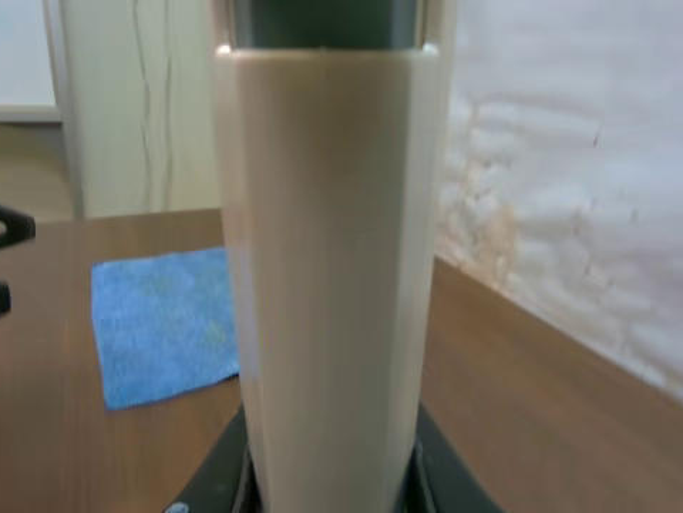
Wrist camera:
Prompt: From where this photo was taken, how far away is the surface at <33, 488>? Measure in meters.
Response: Looks like 0.307 m.

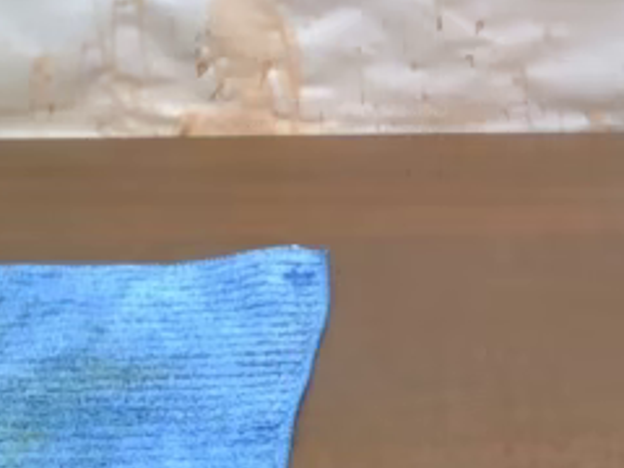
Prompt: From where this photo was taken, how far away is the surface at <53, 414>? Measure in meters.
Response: Looks like 0.377 m.

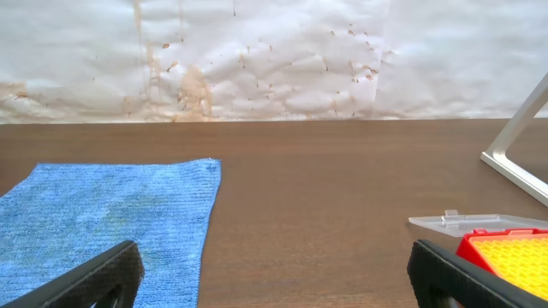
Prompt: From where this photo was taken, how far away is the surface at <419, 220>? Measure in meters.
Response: Looks like 0.347 m.

